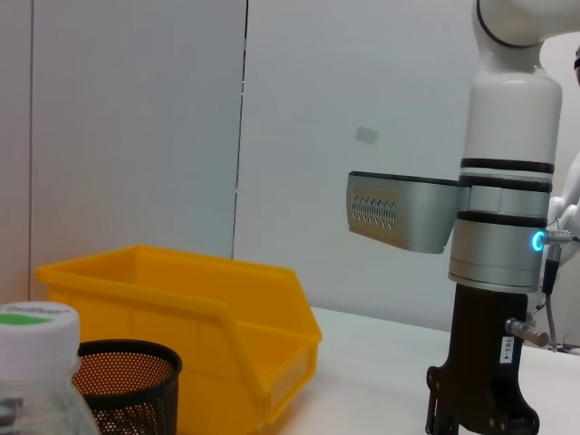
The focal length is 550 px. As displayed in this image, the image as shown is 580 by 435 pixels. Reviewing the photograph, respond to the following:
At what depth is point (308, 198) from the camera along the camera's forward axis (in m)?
0.835

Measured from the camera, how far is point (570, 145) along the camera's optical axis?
2254mm

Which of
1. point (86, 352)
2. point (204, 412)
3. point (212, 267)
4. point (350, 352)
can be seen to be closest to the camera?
point (86, 352)

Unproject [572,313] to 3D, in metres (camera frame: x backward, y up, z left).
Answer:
(-2.239, -0.374, -1.158)

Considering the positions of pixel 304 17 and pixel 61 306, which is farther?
pixel 304 17

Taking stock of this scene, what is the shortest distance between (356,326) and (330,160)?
244 mm

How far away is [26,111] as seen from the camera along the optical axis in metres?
0.478

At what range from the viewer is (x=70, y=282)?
1.503 ft

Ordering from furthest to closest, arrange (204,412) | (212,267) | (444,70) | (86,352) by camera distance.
(444,70), (212,267), (204,412), (86,352)

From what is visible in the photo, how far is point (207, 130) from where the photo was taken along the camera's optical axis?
2.497 feet

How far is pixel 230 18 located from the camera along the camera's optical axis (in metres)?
0.787

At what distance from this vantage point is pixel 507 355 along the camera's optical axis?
0.368 m

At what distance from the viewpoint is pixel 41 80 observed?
0.489m

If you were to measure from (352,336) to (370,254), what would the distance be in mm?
147

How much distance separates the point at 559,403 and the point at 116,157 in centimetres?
52.2

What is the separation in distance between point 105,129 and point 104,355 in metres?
0.283

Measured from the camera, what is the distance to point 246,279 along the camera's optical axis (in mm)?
544

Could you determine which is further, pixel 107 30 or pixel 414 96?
pixel 414 96

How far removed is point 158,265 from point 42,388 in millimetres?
410

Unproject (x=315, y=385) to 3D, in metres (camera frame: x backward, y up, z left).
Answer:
(-0.564, -0.169, -0.033)

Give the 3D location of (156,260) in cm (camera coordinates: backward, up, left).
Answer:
(-57.9, -4.2, 13.3)

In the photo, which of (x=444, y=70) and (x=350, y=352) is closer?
(x=350, y=352)

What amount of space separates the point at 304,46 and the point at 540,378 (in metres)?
0.534
